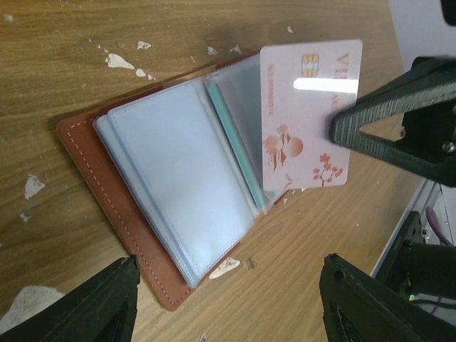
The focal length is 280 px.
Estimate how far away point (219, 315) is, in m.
0.17
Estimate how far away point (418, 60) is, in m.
0.18
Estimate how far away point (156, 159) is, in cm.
13.6
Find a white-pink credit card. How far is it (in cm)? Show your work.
Pixel: (306, 107)
Opposite edges: (310, 43), (314, 188)
Apparent size = sqrt((314 - 310)^2 + (188 - 43)^2) = 145 px
Physical size: about 8.4 cm
Depth = focal length * physical size / apparent size = 280 * 8.4 / 145 = 16.2 cm
